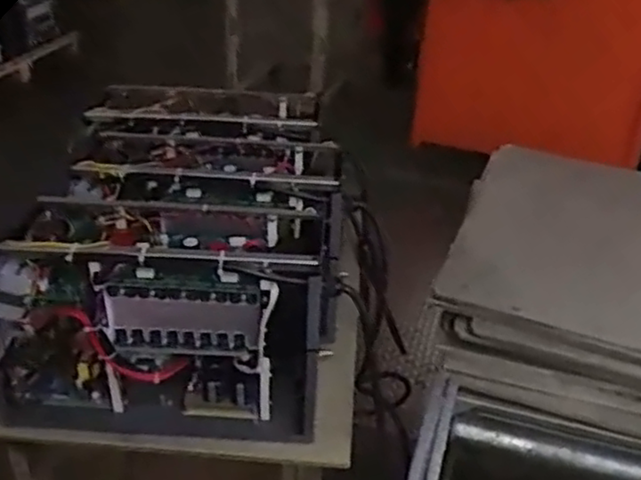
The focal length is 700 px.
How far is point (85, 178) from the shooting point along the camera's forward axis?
43.53 inches

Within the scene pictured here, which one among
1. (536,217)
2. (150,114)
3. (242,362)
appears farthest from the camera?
(536,217)

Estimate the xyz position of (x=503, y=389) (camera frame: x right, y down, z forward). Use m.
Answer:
(0.299, 0.245, 1.142)

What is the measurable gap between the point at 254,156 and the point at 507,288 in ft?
1.659

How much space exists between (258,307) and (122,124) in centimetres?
49.4

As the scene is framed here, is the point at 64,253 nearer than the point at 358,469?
Yes

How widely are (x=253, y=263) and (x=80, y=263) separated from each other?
230mm

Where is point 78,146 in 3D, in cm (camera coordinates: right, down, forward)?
(-41.1, -16.0, 120.5)

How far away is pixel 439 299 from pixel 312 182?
27.4 cm

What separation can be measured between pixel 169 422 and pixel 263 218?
342 mm

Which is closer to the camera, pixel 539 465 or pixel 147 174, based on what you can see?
pixel 147 174

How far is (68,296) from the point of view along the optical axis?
0.931 m

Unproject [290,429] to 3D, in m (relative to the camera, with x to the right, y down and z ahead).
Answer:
(-0.045, 0.286, 1.060)

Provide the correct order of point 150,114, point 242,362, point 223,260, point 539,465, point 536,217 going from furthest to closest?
1. point 539,465
2. point 536,217
3. point 150,114
4. point 242,362
5. point 223,260

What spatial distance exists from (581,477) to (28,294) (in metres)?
1.422

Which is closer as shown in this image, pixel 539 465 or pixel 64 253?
pixel 64 253

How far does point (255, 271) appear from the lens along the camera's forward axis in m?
0.911

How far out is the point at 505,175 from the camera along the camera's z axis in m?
1.506

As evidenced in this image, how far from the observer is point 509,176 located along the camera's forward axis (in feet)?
4.916

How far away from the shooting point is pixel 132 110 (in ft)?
4.180

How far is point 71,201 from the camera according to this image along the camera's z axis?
1.036 metres

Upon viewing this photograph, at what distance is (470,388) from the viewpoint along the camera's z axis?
1151mm

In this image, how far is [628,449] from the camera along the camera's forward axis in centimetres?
109.4
